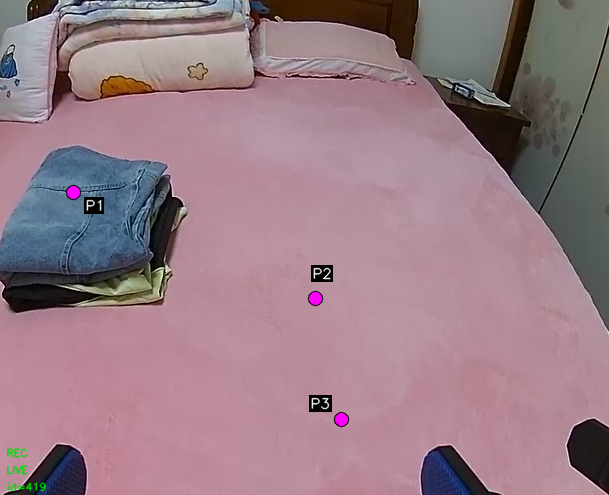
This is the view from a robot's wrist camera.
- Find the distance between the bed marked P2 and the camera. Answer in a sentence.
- As far as I can tell, the bed marked P2 is 597 mm from the camera.
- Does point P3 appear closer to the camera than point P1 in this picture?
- yes
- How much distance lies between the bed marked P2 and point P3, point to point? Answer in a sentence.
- The bed marked P2 and point P3 sit about 199 mm from each other.
